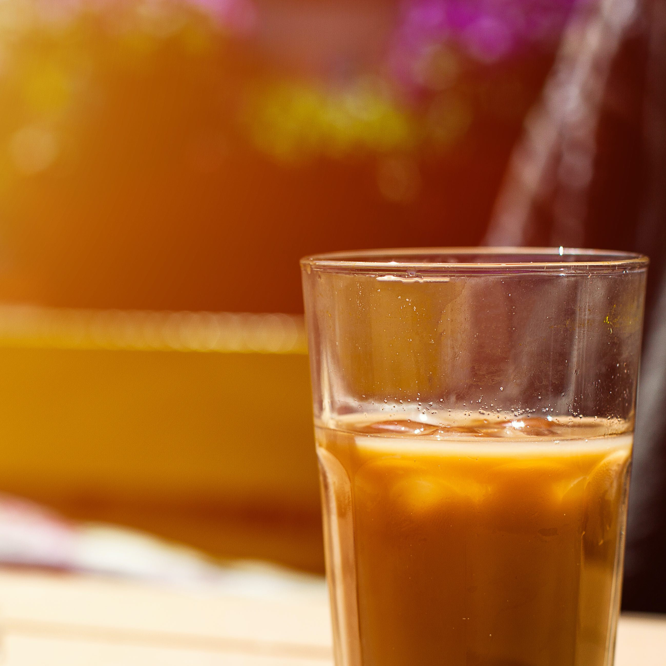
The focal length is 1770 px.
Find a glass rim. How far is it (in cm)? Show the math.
Position in the image: (480, 266)
Opposite edges: (299, 260), (647, 257)
Span in the image = √((647 - 299)² + (260 - 257)²) = 348 px
Real span ≈ 8.2 cm
Distance from the camera = focal length × real span / span in the image = 1770 × 8.2 / 348 = 41.7 cm
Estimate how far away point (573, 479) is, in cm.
41.2
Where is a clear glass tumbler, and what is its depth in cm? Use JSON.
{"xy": [476, 512], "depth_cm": 40.8}
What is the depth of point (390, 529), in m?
0.416
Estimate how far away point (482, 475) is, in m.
0.407
